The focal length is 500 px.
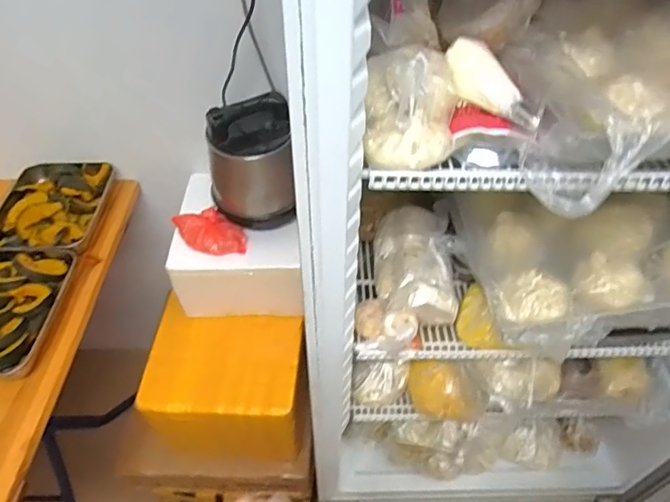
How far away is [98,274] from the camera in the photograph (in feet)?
3.123

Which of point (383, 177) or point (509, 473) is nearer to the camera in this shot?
point (383, 177)

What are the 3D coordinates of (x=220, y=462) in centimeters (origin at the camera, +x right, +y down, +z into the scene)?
(-28.6, 53.0, 124.1)

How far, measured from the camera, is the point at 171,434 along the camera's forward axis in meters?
1.214

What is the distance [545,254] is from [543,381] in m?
0.222

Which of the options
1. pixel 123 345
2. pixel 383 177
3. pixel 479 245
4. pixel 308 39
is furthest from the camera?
pixel 123 345

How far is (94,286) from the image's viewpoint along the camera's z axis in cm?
93.6

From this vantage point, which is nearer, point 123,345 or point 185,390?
point 185,390

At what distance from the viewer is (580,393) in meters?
0.777

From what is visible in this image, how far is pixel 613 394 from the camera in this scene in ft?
2.642

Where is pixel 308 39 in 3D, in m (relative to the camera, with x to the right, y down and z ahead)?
(-0.017, -0.140, 0.327)

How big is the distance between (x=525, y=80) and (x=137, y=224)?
1275mm

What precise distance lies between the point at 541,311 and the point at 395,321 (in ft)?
0.635

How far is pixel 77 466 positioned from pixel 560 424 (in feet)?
3.670

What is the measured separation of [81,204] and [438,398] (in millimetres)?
787

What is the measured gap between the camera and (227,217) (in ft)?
3.177

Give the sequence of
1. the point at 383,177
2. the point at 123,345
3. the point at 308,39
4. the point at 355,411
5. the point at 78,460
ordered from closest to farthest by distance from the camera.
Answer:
the point at 308,39
the point at 383,177
the point at 355,411
the point at 78,460
the point at 123,345

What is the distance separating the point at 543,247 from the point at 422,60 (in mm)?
353

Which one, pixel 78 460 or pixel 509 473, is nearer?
pixel 509 473

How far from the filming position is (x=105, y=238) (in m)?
1.002

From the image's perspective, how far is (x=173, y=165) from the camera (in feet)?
5.070

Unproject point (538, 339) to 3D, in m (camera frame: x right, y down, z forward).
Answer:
(0.248, 0.109, 0.605)

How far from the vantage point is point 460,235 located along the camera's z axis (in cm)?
73.8
